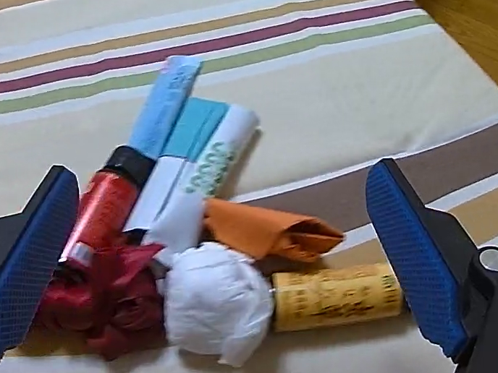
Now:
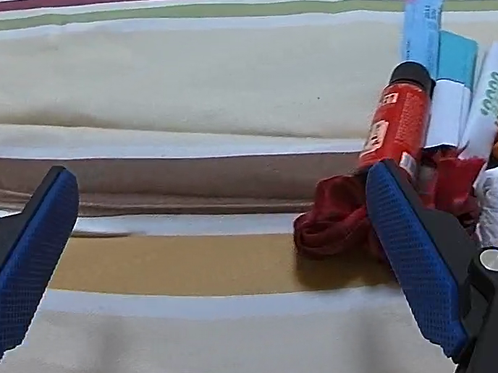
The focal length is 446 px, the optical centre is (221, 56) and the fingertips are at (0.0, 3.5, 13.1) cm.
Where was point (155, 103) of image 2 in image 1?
out of view
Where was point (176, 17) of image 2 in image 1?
out of view
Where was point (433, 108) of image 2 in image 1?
[144, 190]
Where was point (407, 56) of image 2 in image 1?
[134, 135]
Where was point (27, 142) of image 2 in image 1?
out of view
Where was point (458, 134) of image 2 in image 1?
[155, 217]
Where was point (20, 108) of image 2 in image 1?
out of view
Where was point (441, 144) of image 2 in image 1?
[136, 228]
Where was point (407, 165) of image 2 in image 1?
[80, 255]
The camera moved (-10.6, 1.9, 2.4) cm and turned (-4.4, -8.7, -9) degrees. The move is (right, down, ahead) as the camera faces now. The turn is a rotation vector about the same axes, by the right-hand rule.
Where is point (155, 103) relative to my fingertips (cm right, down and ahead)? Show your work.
In image 1: out of view, so can't triangulate
Depth by eye ≈ 19.9 cm
Right of the camera = (x - centre x) × depth / focal length = (155 - 221) × 19.9 / 446 = -2.9 cm
Down from the camera = (y - centre y) × depth / focal length = (103 - 56) × 19.9 / 446 = 2.1 cm
From the fingertips = (right, down, depth) - fingertips = (-2.9, 2.1, 19.9) - (0.0, 3.5, 13.1) = (-2.9, -1.4, 6.8) cm
Would the fingertips close on that exact spot? no
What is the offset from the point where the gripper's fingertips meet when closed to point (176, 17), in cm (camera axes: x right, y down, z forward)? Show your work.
In image 1: out of view, so can't triangulate
Depth by eye ≈ 24.3 cm
Right of the camera = (x - centre x) × depth / focal length = (176 - 221) × 24.3 / 446 = -2.5 cm
Down from the camera = (y - centre y) × depth / focal length = (17 - 56) × 24.3 / 446 = -2.1 cm
From the fingertips = (right, down, depth) - fingertips = (-2.5, -2.1, 24.3) - (0.0, 3.5, 13.1) = (-2.5, -5.6, 11.2) cm
Would the fingertips close on that exact spot? no
